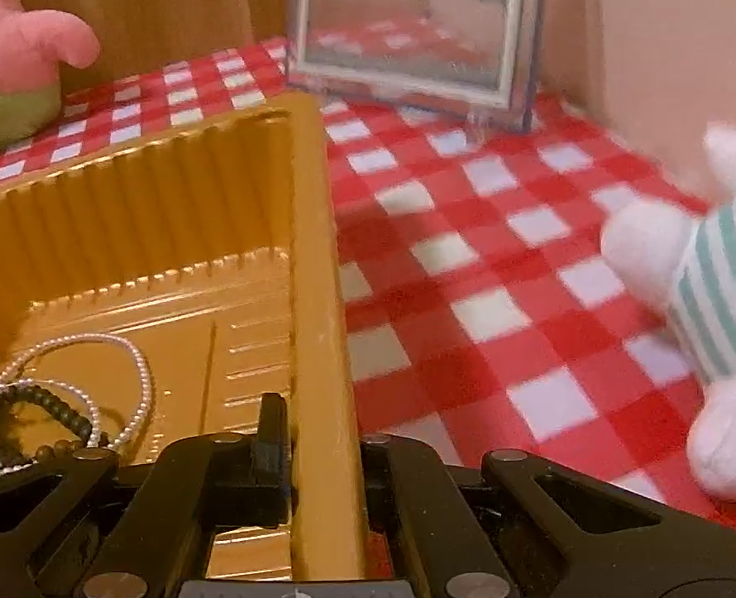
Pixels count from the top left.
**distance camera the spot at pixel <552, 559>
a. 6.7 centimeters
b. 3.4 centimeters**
a.

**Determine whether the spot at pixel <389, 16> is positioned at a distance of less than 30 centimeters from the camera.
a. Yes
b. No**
b.

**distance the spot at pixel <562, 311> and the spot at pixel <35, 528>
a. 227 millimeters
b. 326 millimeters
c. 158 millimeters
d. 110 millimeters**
a.

